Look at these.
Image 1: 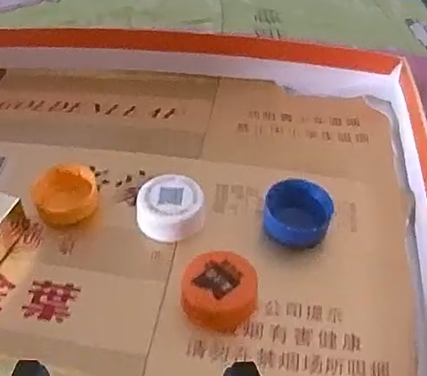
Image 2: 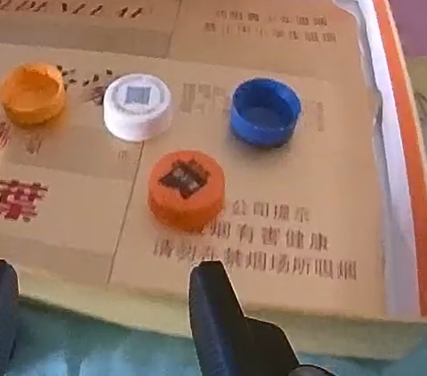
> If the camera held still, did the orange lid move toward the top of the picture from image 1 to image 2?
Yes
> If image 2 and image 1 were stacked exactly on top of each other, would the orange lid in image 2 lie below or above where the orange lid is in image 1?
Above
